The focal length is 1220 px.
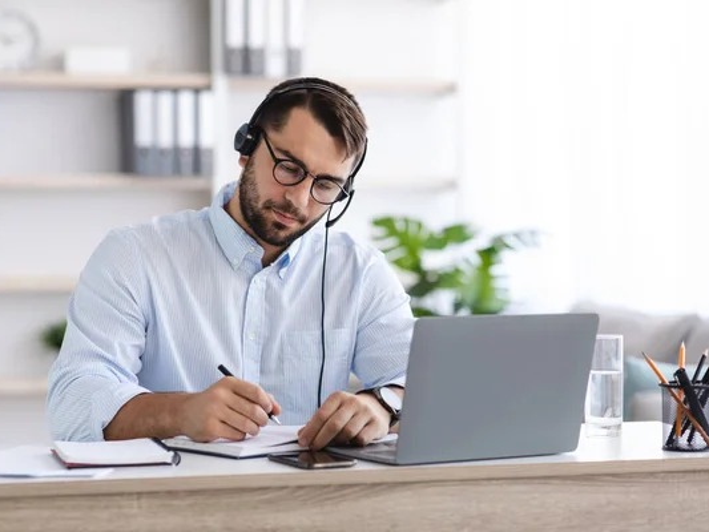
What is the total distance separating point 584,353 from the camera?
1645mm

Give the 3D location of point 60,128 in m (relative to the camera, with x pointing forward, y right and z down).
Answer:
(4.40, -1.06, -0.49)

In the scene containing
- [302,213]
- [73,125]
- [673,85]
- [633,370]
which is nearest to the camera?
[302,213]

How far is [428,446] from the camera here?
5.09ft

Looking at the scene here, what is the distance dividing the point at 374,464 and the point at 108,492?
1.12 ft

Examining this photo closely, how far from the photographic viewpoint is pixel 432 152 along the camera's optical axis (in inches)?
188

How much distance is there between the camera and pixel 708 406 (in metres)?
1.72

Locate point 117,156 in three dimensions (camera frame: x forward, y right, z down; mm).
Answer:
(4427, -856, -397)

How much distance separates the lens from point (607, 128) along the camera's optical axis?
13.4ft

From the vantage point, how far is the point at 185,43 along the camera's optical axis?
4.48 m

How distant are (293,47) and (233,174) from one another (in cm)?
53

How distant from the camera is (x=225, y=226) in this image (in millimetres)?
2167

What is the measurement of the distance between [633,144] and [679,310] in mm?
564

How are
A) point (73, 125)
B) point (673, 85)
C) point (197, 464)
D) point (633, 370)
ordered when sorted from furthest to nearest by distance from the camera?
point (73, 125)
point (673, 85)
point (633, 370)
point (197, 464)

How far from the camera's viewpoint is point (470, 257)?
4.74 metres

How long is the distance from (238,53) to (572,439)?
2.86 m

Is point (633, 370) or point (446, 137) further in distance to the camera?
point (446, 137)

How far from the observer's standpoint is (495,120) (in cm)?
465

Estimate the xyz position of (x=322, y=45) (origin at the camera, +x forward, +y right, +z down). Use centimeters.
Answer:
(466, -12, -84)

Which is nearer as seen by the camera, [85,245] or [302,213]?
[302,213]

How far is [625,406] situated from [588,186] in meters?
1.15

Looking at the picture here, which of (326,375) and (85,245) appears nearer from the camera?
(326,375)

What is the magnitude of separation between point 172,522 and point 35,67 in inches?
127
